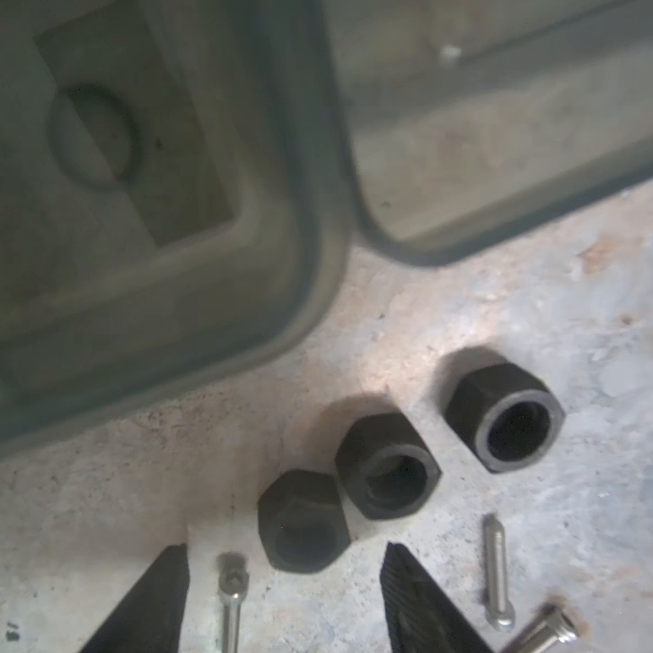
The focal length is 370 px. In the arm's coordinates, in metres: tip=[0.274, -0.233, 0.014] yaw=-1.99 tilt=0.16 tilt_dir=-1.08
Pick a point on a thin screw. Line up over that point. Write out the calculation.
Thin screw: at (232, 589)
Spot straight below the gripper: (287, 560)
Gap right in the image ≈ -0.015 m
Gap up in the image ≈ -0.015 m
Image right, in the arm's axes = (cos(yaw), sin(yaw)) = (cos(-1.99), sin(-1.99)) = (-0.407, -0.913)
Image up, in the arm's axes = (-sin(yaw), cos(yaw)) = (0.913, -0.407)
Move = gap right × image right + gap up × image up = -0.015 × (-0.407, -0.913) + (-0.015) × (0.913, -0.407) = (-0.008, 0.020) m
Goal = tip + move = (0.274, -0.233) + (-0.008, 0.020) = (0.266, -0.213) m
Distance to move = √((-0.008)² + 0.020²) = 0.022 m
Lined up before the move (within 0.02 m)? 0.022 ≥ 0.02, so no
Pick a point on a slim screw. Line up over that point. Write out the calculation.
Slim screw: at (496, 571)
Spot straight below the gripper: (287, 560)
Gap right in the image ≈ 0.063 m
Gap up in the image ≈ -0.017 m
Image right, in the arm's axes = (cos(yaw), sin(yaw)) = (cos(-1.99), sin(-1.99)) = (-0.407, -0.913)
Image up, in the arm's axes = (-sin(yaw), cos(yaw)) = (0.913, -0.407)
Move = gap right × image right + gap up × image up = 0.063 × (-0.407, -0.913) + (-0.017) × (0.913, -0.407) = (-0.041, -0.051) m
Goal = tip + move = (0.274, -0.233) + (-0.041, -0.051) = (0.233, -0.284) m
Distance to move = √((-0.041)² + (-0.051)²) = 0.065 m
Lined up before the move (within 0.02 m)? 0.065 ≥ 0.02, so no
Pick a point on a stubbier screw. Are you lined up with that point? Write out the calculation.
Stubbier screw: at (542, 632)
Spot straight below the gripper: (287, 560)
Gap right in the image ≈ 0.085 m
Gap up in the image ≈ -0.045 m
Image right, in the arm's axes = (cos(yaw), sin(yaw)) = (cos(-1.99), sin(-1.99)) = (-0.407, -0.913)
Image up, in the arm's axes = (-sin(yaw), cos(yaw)) = (0.913, -0.407)
Move = gap right × image right + gap up × image up = 0.085 × (-0.407, -0.913) + (-0.045) × (0.913, -0.407) = (-0.076, -0.059) m
Goal = tip + move = (0.274, -0.233) + (-0.076, -0.059) = (0.198, -0.292) m
Distance to move = √((-0.076)² + (-0.059)²) = 0.096 m
Lined up (within 0.02 m)? 0.096 ≥ 0.02, so no
